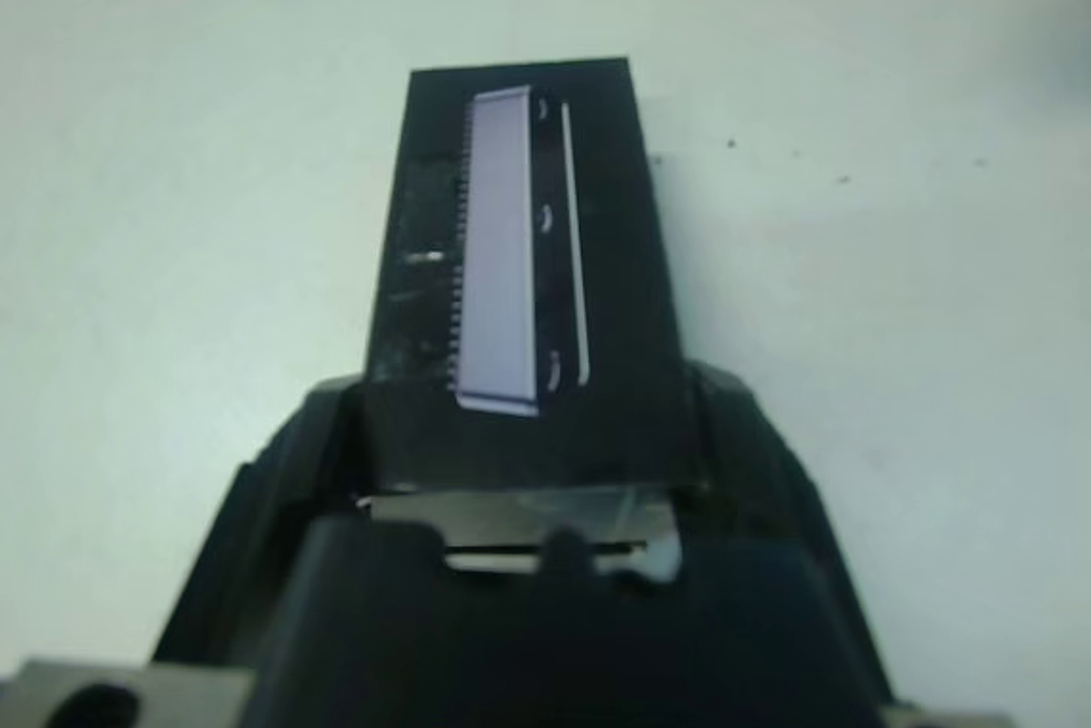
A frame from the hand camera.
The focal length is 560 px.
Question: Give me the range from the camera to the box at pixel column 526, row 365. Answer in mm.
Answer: approx. 97 millimetres

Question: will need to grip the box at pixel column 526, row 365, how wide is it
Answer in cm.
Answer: approx. 5.5 centimetres

